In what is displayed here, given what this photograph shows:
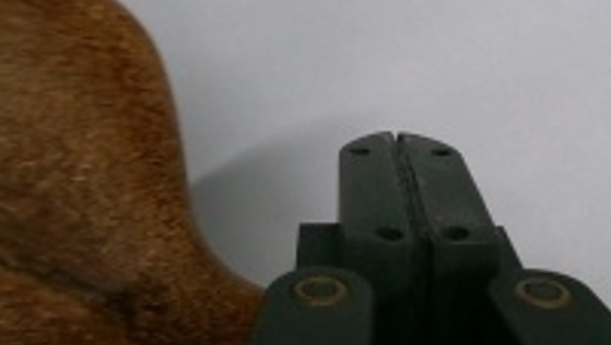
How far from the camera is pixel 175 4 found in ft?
0.412

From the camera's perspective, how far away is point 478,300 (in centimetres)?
7.6

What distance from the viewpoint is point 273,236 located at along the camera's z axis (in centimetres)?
12.1

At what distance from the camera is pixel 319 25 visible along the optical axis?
13.0 centimetres

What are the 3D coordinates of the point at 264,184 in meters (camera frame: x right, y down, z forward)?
(-0.007, 0.002, 0.122)

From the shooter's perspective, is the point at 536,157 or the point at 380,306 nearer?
the point at 380,306

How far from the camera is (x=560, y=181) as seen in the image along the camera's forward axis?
13.3 cm

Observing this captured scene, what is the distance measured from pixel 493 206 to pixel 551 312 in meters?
0.062

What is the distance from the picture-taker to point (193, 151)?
0.122 meters

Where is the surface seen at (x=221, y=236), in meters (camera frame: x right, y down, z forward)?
(-0.015, 0.012, 0.120)

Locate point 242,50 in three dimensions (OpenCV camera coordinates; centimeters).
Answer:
(-1.1, -2.3, 12.6)

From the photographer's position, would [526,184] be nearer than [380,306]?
No

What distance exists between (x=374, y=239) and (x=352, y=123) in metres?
0.052

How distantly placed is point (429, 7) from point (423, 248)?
7.0cm

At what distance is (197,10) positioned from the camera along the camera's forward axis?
0.126 metres

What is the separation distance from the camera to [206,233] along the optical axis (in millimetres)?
119

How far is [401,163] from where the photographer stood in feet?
0.318

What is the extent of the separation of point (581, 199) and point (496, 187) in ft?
0.063

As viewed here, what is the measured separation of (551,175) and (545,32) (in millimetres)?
31

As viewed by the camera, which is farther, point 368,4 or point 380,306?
point 368,4

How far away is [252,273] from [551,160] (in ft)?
0.213
